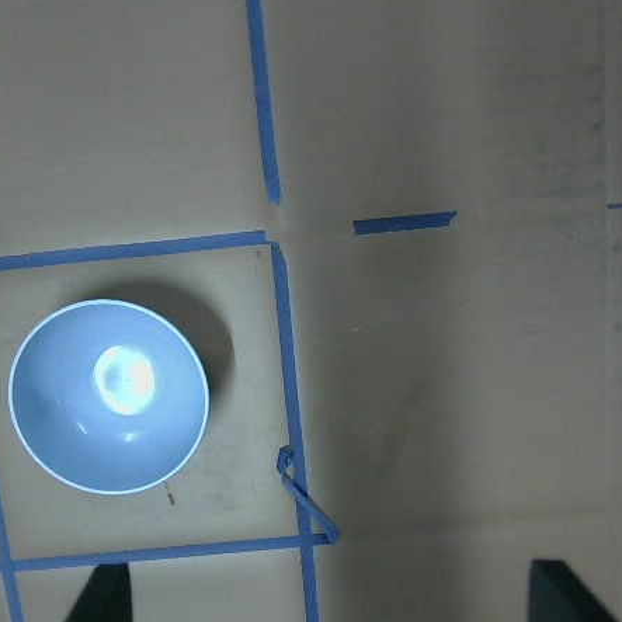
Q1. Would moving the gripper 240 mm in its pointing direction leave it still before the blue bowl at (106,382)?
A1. Yes

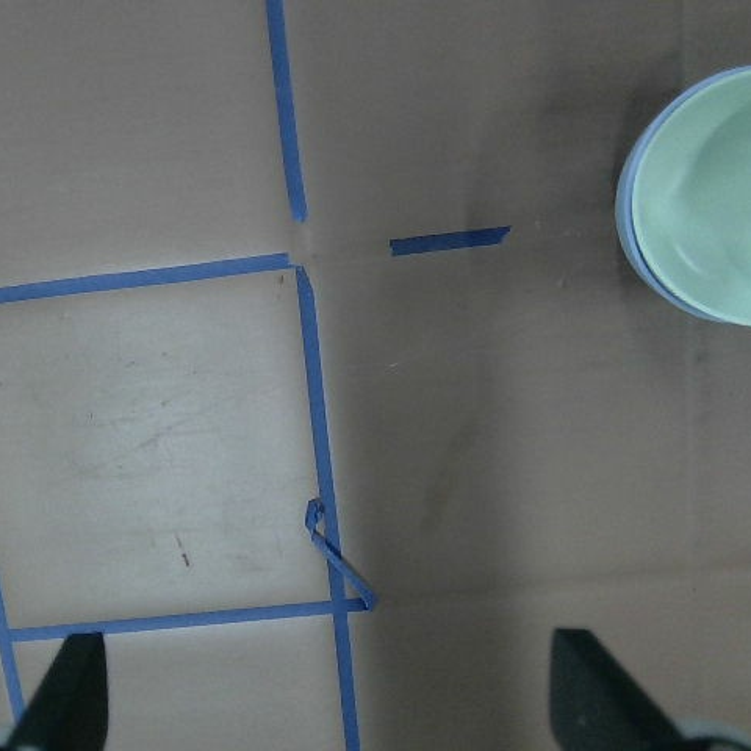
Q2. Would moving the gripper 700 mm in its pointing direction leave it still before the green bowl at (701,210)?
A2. No

